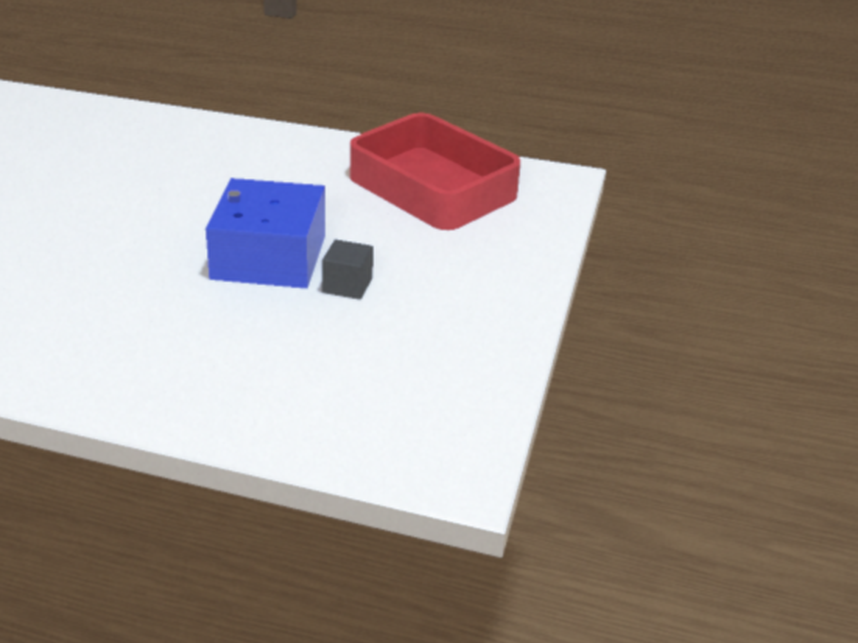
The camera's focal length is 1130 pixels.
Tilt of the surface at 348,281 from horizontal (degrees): 90
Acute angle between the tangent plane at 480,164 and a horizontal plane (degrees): 89
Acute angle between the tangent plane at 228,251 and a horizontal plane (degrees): 90
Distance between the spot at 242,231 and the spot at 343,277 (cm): 10.8
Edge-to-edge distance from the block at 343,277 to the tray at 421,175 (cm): 11.8
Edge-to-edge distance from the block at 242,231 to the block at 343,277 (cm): 1.6
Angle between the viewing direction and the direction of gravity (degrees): 54
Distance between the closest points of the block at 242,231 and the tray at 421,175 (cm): 9.8
